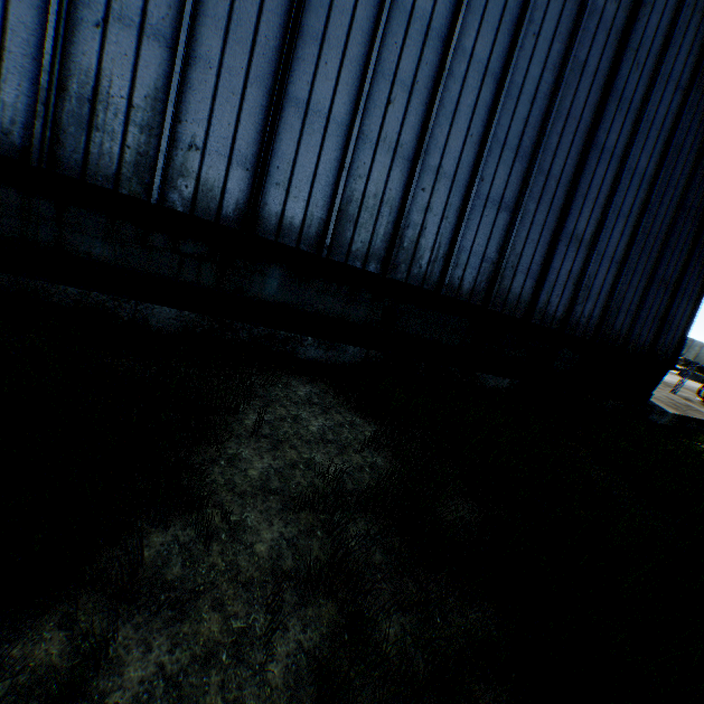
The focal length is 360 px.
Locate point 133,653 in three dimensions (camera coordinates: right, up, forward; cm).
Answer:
(-151, -208, 247)

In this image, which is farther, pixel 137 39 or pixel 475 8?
pixel 475 8

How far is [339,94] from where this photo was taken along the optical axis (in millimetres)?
6327

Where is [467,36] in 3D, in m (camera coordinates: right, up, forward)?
(2.23, 6.12, 6.94)

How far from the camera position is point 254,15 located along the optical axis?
5585mm

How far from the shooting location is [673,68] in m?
9.15

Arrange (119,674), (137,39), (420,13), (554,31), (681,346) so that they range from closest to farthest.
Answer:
(119,674), (137,39), (420,13), (554,31), (681,346)

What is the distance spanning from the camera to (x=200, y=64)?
18.0 feet

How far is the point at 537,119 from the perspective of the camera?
7996 mm

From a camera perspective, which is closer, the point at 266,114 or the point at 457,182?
the point at 266,114

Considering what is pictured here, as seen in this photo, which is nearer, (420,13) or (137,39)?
(137,39)

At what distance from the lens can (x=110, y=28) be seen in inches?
197

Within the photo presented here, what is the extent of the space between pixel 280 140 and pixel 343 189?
1352 mm

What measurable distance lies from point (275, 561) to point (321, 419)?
8.69 feet

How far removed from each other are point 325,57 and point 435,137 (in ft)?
8.23

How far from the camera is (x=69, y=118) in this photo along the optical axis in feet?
16.6

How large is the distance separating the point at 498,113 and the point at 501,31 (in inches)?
58.3

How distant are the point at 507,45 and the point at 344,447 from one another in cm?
857

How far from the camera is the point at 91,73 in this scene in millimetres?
5033

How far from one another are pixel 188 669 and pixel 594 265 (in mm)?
11619

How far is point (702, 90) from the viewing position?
9738mm

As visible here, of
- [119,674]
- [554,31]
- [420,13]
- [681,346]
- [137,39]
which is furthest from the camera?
[681,346]

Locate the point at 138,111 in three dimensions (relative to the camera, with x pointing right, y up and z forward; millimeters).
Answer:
(-3196, 3597, 5329)
